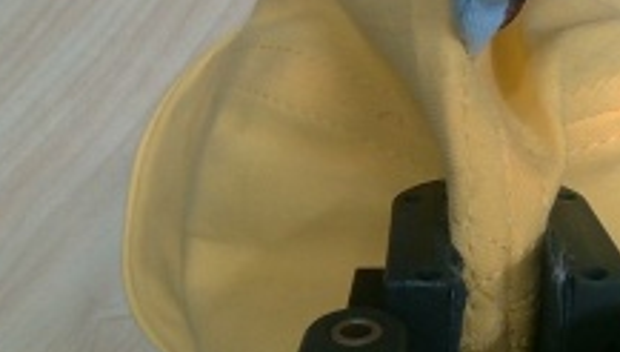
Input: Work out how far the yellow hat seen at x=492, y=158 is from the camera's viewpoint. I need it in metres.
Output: 0.088 metres
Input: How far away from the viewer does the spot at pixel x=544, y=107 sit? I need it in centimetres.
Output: 10.3 centimetres
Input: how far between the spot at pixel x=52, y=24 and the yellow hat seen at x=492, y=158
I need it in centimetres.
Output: 29.2 centimetres
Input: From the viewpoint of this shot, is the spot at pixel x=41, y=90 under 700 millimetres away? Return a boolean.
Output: true
